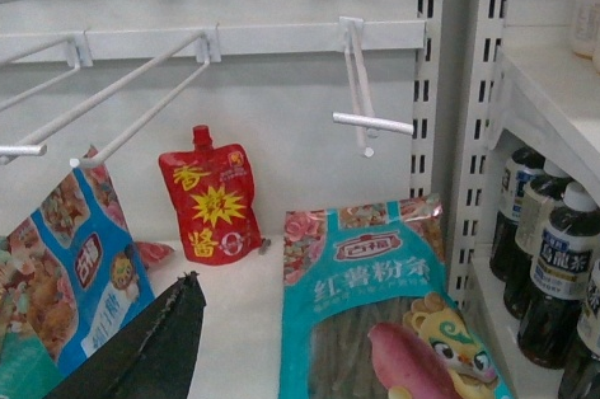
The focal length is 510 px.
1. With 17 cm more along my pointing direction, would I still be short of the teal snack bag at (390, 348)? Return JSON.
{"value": true}
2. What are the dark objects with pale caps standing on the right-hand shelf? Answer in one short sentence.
They are bottles of dark liquid.
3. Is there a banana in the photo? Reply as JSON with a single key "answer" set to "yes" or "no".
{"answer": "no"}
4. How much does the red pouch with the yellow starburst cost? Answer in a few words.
Can't tell from the photo.
